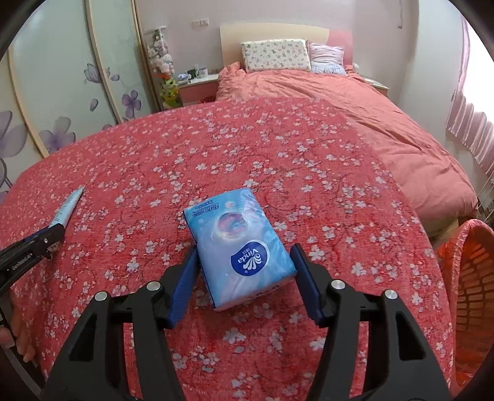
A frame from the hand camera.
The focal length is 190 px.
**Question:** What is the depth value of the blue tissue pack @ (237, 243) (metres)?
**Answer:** Approx. 0.105 metres.

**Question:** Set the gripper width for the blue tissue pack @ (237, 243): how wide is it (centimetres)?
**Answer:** Approx. 4.7 centimetres.

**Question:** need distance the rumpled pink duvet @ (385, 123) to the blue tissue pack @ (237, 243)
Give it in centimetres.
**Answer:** Approx. 113.6 centimetres.

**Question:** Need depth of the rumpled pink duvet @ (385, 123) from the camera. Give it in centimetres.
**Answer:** Approx. 79.4 centimetres.

